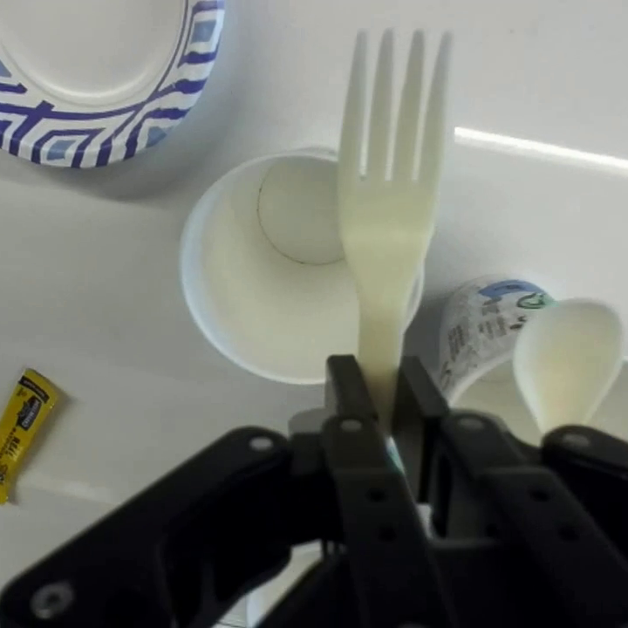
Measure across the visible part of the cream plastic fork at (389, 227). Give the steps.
Real size ≈ 2.4 cm
Endpoints: (337, 220), (433, 233)
Apparent size = √((433 - 337)² + (233 - 220)²) = 97 px
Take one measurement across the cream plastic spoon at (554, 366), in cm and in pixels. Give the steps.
Real size ≈ 3.5 cm
Endpoints: (514, 376), (622, 351)
Apparent size = √((622 - 514)² + (376 - 351)²) = 111 px
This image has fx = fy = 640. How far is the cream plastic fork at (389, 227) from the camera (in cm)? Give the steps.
Depth = focal length × real size / apparent size = 640 × 2.4 / 97 = 15.8 cm
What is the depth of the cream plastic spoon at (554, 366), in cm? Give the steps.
Depth = focal length × real size / apparent size = 640 × 3.5 / 111 = 20.2 cm
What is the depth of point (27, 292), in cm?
37.4
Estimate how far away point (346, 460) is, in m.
0.112
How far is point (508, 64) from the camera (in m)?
0.295
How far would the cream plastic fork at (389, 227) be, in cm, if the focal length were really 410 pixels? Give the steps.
Depth = focal length × real size / apparent size = 410 × 2.4 / 97 = 10.1 cm
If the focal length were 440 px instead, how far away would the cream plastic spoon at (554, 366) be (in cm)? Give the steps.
Depth = focal length × real size / apparent size = 440 × 3.5 / 111 = 13.9 cm
